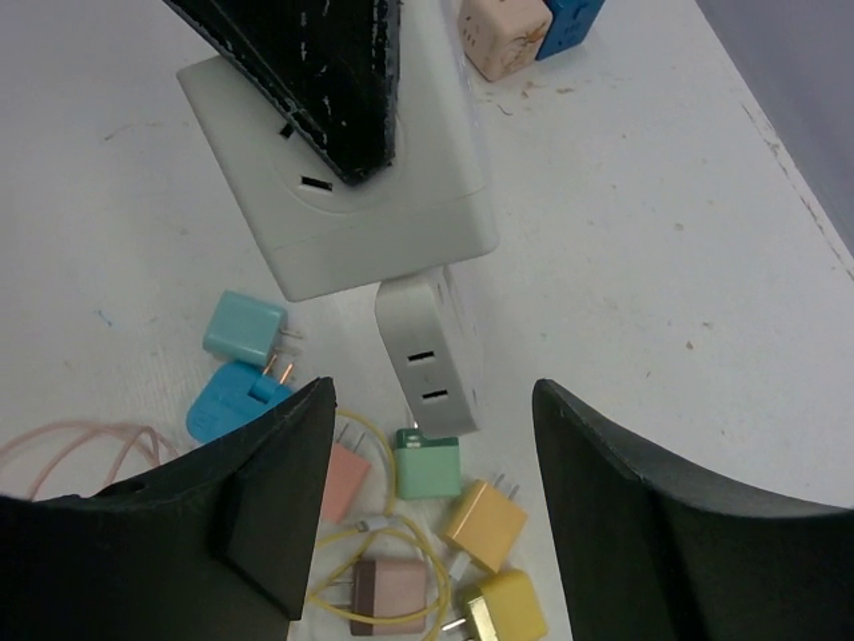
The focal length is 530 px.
If the arm on the image's left takes whichever of the two is further left, which does it take, the yellow charger seen at 485,528 or the pink charger seen at 348,470?

the pink charger

Which way, left or right, would the pink charger seen at 348,470 travel in the picture if someone kicked it straight away from the yellow charger seen at 485,528?

left

If this picture were rotated 90 degrees counterclockwise, which of the pink charger seen at 348,470 or the white plug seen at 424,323 would be further left?

the white plug

Scanning the photo from top to bottom, which of the pink charger seen at 348,470 or the white plug would you reach first?

the white plug

A gripper starting at the camera moves straight at a fixed speed. Which of the pink charger seen at 348,470 or the white plug takes less time to reach?

the white plug

